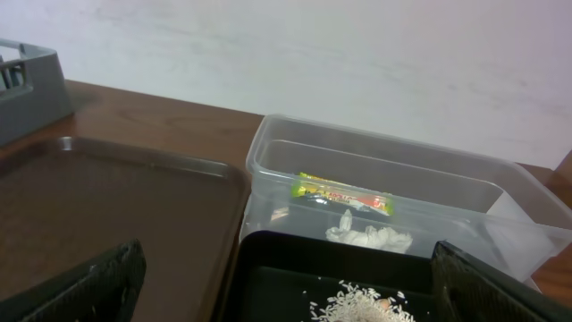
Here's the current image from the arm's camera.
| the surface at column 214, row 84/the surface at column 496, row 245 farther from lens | surface at column 214, row 84 |
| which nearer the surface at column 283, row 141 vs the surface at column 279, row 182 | surface at column 279, row 182 |
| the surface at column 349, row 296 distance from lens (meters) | 0.28 |
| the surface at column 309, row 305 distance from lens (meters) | 0.27 |
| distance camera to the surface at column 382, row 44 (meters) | 0.53 |
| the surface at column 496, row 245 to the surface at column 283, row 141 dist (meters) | 0.25 |
